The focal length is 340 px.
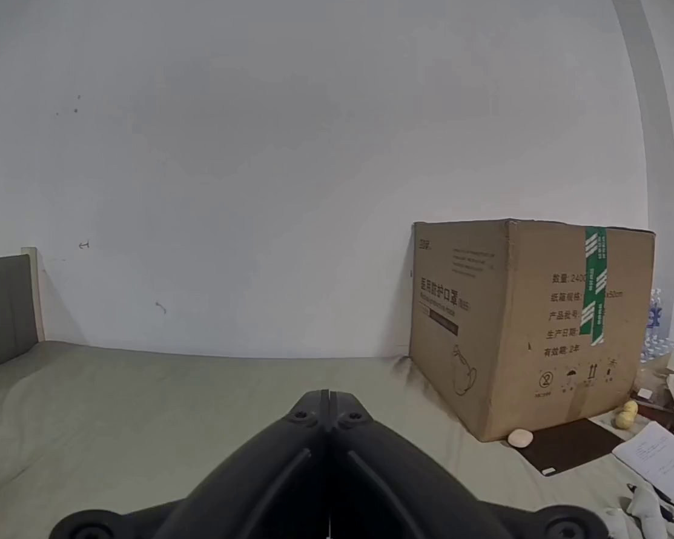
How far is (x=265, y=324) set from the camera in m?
1.220

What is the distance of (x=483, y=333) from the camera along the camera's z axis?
0.735m

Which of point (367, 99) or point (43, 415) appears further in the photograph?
point (367, 99)

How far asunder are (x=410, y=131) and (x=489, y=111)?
368 mm

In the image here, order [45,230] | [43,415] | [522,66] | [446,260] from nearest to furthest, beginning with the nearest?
[43,415]
[446,260]
[45,230]
[522,66]

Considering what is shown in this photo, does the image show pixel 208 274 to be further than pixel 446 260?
Yes

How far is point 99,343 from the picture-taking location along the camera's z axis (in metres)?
1.151

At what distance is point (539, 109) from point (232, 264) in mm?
1430

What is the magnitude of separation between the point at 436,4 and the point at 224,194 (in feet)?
3.909

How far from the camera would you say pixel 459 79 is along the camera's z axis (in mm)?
1190

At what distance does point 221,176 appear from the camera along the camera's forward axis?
3.753ft

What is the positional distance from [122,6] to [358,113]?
116.5 cm

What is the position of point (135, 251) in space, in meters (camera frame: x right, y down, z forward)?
(-0.747, -0.059, 1.135)

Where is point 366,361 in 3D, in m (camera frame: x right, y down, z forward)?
(0.106, 0.333, 1.220)

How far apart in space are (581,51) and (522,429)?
1.754 metres

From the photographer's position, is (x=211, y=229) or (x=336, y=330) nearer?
(x=211, y=229)

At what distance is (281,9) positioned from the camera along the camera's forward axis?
108.8cm

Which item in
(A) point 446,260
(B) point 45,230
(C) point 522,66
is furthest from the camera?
(C) point 522,66

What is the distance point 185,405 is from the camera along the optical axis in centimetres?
80.5

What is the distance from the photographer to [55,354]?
967 millimetres

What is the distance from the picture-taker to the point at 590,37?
1.212m

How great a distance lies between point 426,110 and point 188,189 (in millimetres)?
935

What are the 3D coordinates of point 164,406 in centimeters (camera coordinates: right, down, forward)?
(-44.5, 36.2, 78.3)
